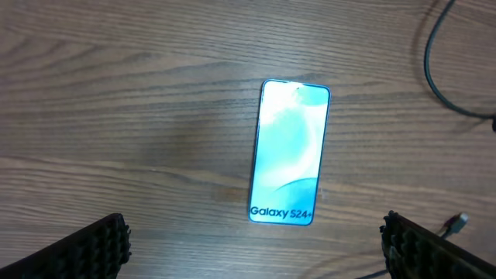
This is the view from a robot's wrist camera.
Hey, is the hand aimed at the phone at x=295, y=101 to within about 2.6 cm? no
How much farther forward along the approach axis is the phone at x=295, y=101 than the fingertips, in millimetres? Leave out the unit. 192
